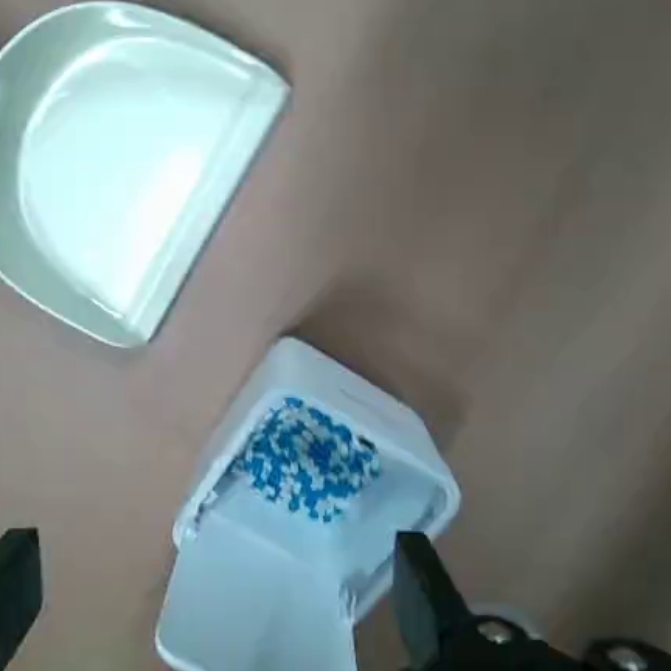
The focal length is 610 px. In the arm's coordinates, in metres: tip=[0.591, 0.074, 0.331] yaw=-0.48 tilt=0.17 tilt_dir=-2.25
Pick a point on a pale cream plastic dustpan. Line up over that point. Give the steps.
Pale cream plastic dustpan: pixel (120, 165)
Where the gripper would land: (263, 284)
Error right in the image ~ -0.107 m
Error up in the image ~ 0.092 m
Image right, in the arm's axes = (cos(yaw), sin(yaw)) = (cos(-0.48), sin(-0.48)) = (0.887, -0.462)
Image up, in the arm's axes = (-sin(yaw), cos(yaw)) = (0.462, 0.887)
Move = error right * image right + error up * image up = -0.107 * (0.887, -0.462) + 0.092 * (0.462, 0.887) = (-0.052, 0.131) m
New position = tip + move = (0.591, 0.074) + (-0.052, 0.131) = (0.539, 0.205) m
Distance to move = sqrt((-0.052)**2 + 0.131**2) = 0.141 m
Lined up to begin with (within 0.02 m)? 0.141 >= 0.02, so no
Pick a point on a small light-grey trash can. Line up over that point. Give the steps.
Small light-grey trash can: pixel (305, 530)
Where the gripper would land: (263, 284)
Error right in the image ~ 0.035 m
Error up in the image ~ -0.204 m
Image right, in the arm's axes = (cos(yaw), sin(yaw)) = (cos(-0.48), sin(-0.48)) = (0.887, -0.462)
Image up, in the arm's axes = (-sin(yaw), cos(yaw)) = (0.462, 0.887)
Move = error right * image right + error up * image up = 0.035 * (0.887, -0.462) + (-0.204) * (0.462, 0.887) = (-0.063, -0.197) m
New position = tip + move = (0.591, 0.074) + (-0.063, -0.197) = (0.528, -0.123) m
Distance to move = sqrt((-0.063)**2 + (-0.197)**2) = 0.207 m
Lined up to begin with (within 0.02 m)? 0.207 >= 0.02, so no
